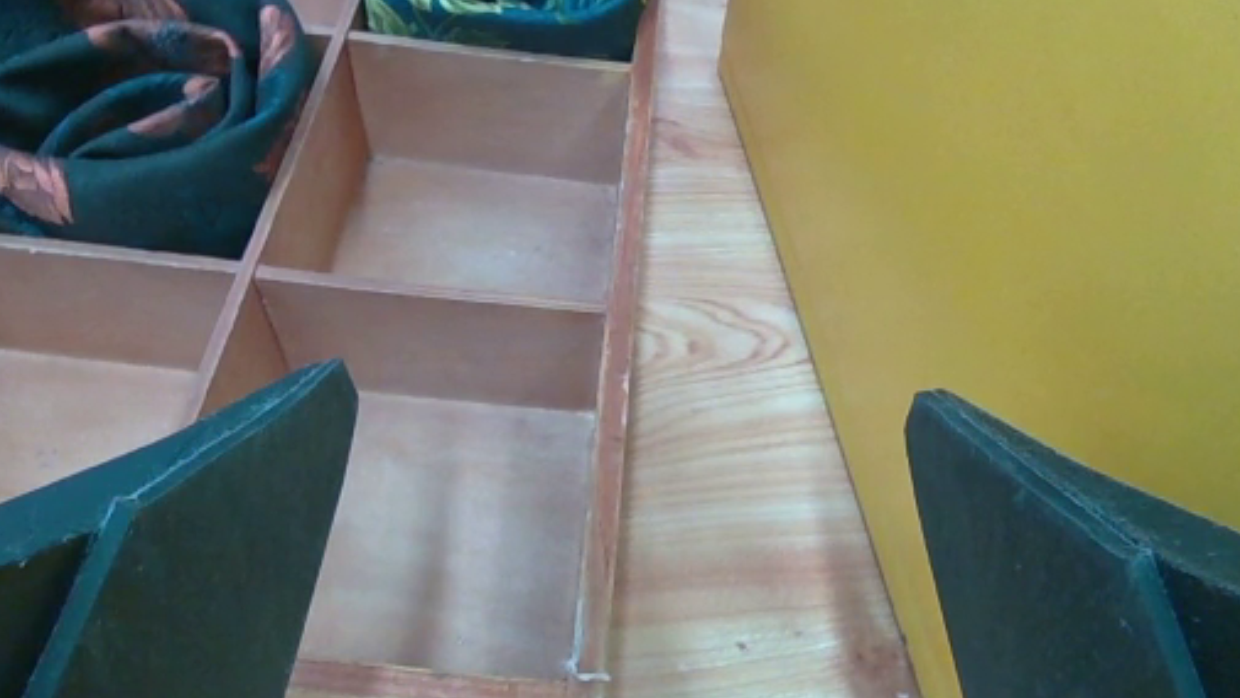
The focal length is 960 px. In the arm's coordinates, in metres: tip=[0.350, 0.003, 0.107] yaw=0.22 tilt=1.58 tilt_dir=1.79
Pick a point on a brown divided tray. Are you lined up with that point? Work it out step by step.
Brown divided tray: at (448, 244)
Spot straight below the gripper: (614, 538)
Error right in the image: about -0.051 m
Error up in the image: about 0.108 m
Image right, in the arm's axes = (cos(yaw), sin(yaw)) = (cos(0.22), sin(0.22)) = (0.976, 0.218)
Image up, in the arm's axes = (-sin(yaw), cos(yaw)) = (-0.218, 0.976)
Move = error right * image right + error up * image up = -0.051 * (0.976, 0.218) + 0.108 * (-0.218, 0.976) = (-0.073, 0.094) m
New position = tip + move = (0.350, 0.003) + (-0.073, 0.094) = (0.277, 0.097) m
Length of the move = sqrt((-0.073)^2 + 0.094^2) = 0.119 m
Lined up (within 0.02 m)? 0.119 >= 0.02, so no
